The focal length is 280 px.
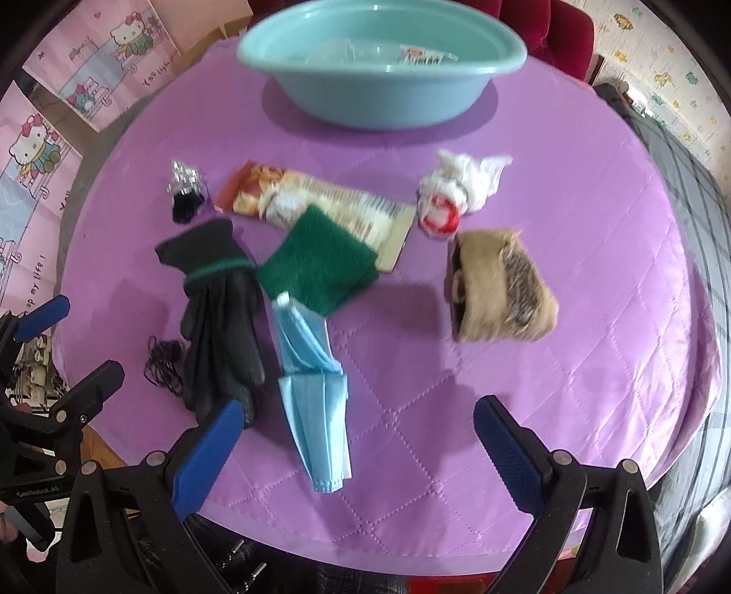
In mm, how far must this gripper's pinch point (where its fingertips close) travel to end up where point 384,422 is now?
55

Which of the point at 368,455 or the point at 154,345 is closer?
the point at 368,455

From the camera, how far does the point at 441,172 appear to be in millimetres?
167

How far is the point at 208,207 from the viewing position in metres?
0.214

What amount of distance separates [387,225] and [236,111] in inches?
9.71

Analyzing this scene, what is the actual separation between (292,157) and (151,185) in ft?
0.578

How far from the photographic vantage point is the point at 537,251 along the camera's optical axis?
180mm

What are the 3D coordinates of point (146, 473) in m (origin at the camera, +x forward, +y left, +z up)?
(0.055, 0.063, -0.046)

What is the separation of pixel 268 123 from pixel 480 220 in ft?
0.753

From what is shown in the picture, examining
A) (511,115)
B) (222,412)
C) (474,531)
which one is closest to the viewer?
(222,412)

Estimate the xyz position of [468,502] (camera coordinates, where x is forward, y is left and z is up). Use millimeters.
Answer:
(154, -75, -129)

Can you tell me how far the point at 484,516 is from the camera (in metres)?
0.150

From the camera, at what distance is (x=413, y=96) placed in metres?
0.156

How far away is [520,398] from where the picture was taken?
16.2 centimetres

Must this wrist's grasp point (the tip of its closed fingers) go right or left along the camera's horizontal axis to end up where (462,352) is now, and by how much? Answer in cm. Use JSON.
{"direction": "right", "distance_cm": 6.5}

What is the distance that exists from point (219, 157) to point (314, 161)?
0.349 feet

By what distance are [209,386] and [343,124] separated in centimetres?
24.0

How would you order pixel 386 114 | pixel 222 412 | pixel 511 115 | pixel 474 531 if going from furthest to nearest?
pixel 511 115 > pixel 386 114 > pixel 474 531 > pixel 222 412

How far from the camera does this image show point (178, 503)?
2.04 inches

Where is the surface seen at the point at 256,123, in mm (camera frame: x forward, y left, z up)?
(232, 110, 206)

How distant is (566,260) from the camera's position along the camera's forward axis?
0.175m

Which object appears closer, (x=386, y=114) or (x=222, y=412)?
(x=222, y=412)

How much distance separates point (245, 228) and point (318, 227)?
75 mm

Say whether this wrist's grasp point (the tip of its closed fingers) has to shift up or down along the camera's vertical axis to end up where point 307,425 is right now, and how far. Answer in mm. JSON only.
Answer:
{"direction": "down", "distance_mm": 26}

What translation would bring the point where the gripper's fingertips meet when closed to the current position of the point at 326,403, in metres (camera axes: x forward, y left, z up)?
(0.025, 0.020, -0.013)

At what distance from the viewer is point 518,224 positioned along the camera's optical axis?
18.6 centimetres
